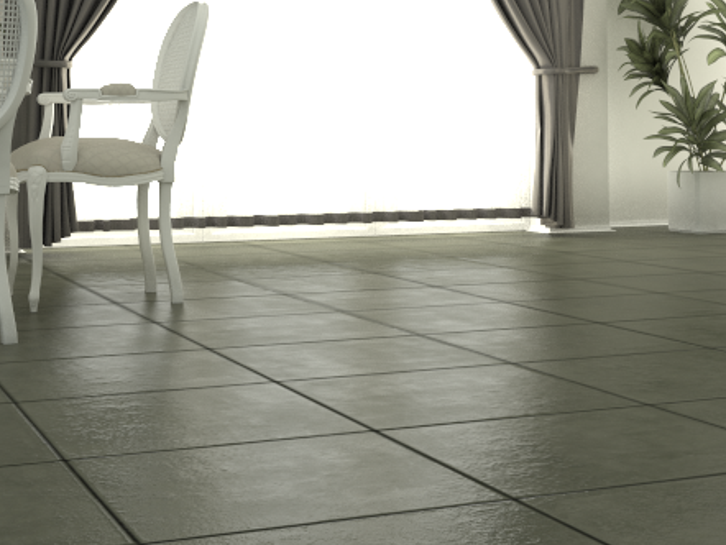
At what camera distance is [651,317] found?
4513 millimetres

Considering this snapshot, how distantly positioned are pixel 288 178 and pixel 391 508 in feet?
18.4

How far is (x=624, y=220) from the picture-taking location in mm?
8974

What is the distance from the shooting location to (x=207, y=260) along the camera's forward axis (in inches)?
268

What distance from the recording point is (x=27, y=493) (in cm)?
241

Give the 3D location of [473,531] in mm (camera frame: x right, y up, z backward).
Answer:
(160, -366, -2139)

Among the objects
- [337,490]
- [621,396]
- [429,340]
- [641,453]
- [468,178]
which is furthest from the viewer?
[468,178]

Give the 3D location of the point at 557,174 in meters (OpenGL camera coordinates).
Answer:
(1.08, 0.54, -8.05)

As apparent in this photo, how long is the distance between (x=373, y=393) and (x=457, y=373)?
1.05ft

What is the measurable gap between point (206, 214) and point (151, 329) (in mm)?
3307

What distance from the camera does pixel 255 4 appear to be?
759cm

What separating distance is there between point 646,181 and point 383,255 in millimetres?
2671

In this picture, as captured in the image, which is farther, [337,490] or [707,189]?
[707,189]

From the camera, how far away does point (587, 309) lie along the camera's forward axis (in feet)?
15.6

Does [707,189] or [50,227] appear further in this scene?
[707,189]

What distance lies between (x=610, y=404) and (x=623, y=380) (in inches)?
12.3

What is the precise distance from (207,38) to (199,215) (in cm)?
92

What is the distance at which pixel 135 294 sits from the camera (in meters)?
5.35

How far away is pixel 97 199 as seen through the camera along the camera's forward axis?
7483 millimetres

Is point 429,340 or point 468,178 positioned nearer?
point 429,340

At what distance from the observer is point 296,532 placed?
2.15 meters

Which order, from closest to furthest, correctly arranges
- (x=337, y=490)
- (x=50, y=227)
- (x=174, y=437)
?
(x=337, y=490)
(x=174, y=437)
(x=50, y=227)

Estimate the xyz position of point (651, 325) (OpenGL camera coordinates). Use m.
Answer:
(0.85, -0.16, -4.32)
